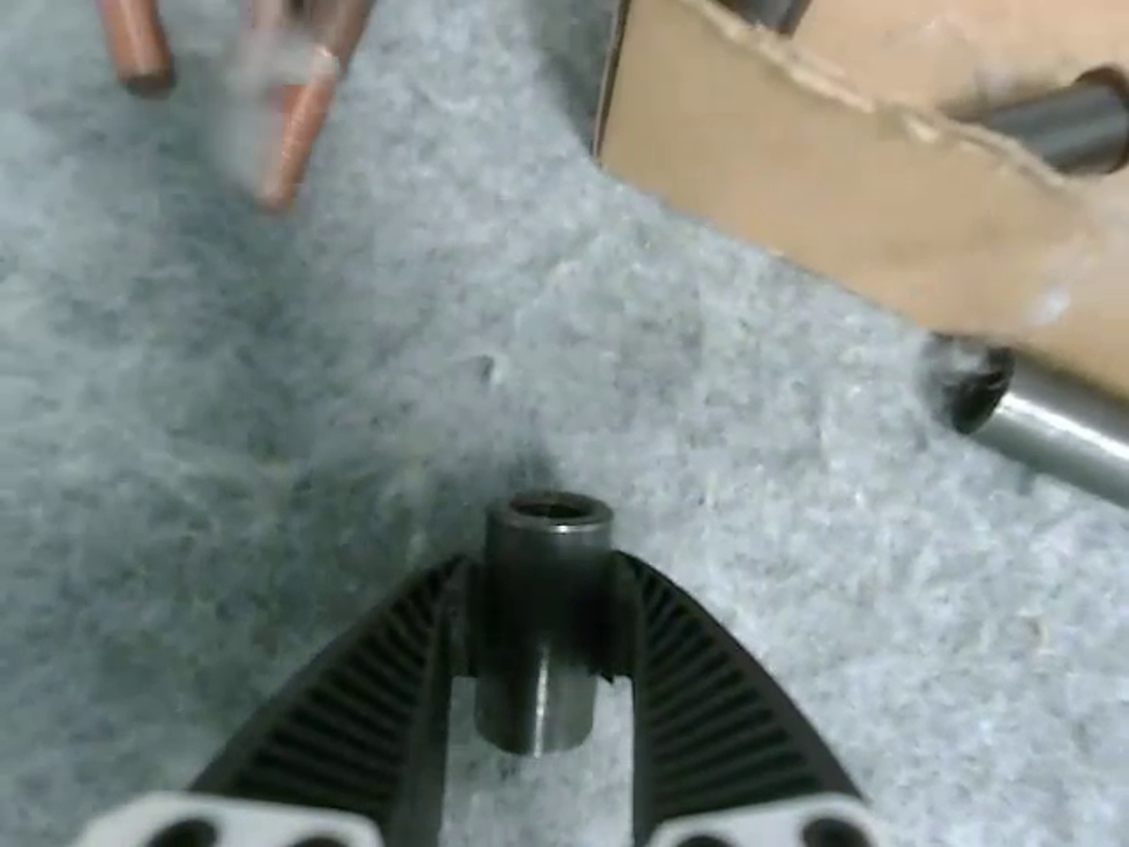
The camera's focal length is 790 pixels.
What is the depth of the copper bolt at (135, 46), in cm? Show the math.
Physical size ≈ 1.0 cm
Endpoints: (110, 53), (167, 39)
Size in the image = √((167 - 110)² + (53 - 39)²) = 59 px
Distance from the camera = focal length · physical size / size in the image = 790 · 1.0 / 59 = 13.4 cm
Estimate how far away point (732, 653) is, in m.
0.10
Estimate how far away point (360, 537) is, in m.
0.13
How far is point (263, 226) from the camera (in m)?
0.14
